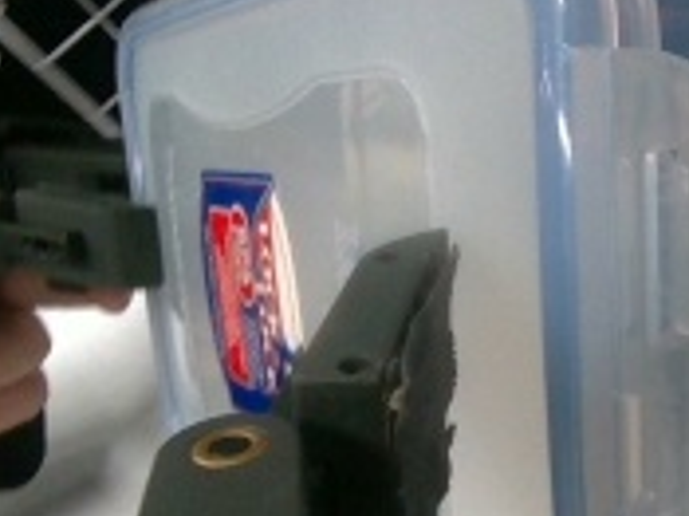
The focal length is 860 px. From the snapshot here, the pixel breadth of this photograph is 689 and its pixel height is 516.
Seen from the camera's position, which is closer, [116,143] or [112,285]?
[112,285]

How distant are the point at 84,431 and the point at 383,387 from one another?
0.368m

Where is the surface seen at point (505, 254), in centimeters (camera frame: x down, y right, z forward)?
(0.0, 1.7, 8.9)

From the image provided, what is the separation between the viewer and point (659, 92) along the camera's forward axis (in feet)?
0.256

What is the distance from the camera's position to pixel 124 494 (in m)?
0.351

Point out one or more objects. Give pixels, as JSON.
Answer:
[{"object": "container", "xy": [352, 187]}]

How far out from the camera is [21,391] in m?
0.322

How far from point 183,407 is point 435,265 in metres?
0.182

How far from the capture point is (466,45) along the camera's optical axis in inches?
3.59

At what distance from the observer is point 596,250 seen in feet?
0.255

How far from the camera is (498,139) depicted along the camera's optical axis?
8.8 cm

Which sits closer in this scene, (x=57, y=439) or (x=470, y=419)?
(x=470, y=419)

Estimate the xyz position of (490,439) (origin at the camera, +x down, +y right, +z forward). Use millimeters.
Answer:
(20, 16, 93)

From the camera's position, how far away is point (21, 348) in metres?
0.311

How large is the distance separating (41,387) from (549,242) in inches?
11.09

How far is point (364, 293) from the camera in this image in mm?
83

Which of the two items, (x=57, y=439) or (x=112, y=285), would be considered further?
(x=57, y=439)
